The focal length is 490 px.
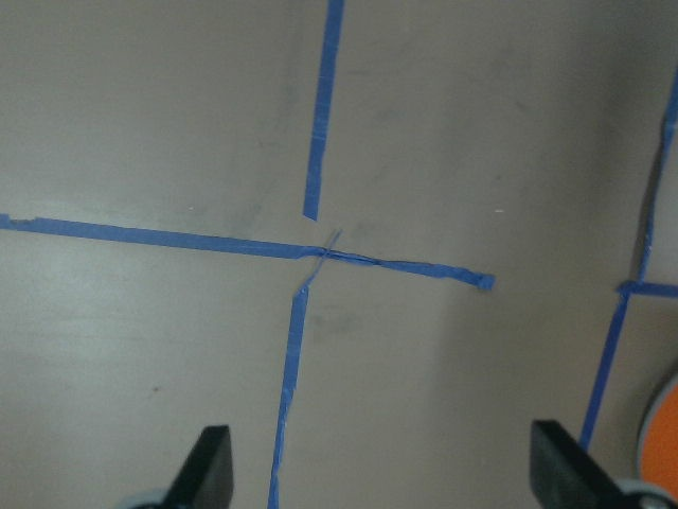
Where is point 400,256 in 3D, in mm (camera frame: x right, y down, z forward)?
(42, 0, 339)

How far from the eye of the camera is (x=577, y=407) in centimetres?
37.9

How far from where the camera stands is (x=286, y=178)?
0.321m

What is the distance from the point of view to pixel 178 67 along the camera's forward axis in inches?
11.80

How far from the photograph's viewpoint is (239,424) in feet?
1.173

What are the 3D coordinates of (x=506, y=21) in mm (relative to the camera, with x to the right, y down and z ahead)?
(105, -148, 311)

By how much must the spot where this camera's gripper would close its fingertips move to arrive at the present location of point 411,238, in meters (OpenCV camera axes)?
(0.036, -0.070, 0.177)

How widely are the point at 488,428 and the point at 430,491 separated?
68mm

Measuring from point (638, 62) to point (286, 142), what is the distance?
238mm

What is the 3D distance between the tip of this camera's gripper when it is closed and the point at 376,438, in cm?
22.4

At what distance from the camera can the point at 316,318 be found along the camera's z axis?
1.129 feet

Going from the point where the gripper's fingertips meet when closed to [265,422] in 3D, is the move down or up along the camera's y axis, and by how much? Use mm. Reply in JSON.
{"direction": "down", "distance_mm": 63}

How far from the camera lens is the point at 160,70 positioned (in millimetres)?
299

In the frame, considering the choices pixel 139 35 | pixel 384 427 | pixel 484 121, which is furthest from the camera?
pixel 384 427

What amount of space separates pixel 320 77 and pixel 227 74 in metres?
0.058

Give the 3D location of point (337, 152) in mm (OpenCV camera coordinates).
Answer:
(-2, -68, 320)

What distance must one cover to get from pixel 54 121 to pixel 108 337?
0.143m

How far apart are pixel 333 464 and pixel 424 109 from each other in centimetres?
26.5

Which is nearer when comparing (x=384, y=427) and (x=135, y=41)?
(x=135, y=41)

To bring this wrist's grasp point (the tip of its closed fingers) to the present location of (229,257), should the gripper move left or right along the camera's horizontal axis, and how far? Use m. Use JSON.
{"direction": "left", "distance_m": 0.086}

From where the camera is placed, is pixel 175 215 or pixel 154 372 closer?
pixel 175 215

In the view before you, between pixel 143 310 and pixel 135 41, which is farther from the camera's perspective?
pixel 143 310

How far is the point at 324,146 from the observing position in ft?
1.044

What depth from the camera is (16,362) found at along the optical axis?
33.2cm

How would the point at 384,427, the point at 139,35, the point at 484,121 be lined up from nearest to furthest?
the point at 139,35, the point at 484,121, the point at 384,427

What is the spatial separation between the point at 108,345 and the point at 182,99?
172mm

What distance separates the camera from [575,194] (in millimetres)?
340
